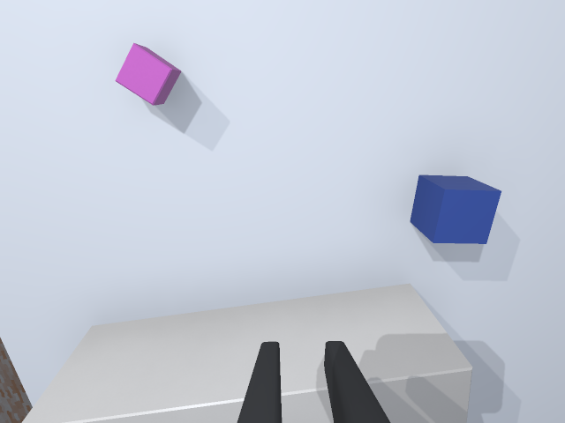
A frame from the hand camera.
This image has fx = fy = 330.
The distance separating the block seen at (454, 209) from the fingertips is 113 mm.
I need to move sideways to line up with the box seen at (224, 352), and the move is 35 mm to the left.
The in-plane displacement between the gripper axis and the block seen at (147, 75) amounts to 64 mm to the left and 84 mm up.
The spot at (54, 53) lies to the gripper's left.
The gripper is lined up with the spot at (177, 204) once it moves 63 mm to the left and 17 mm up.
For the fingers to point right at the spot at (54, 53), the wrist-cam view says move up.
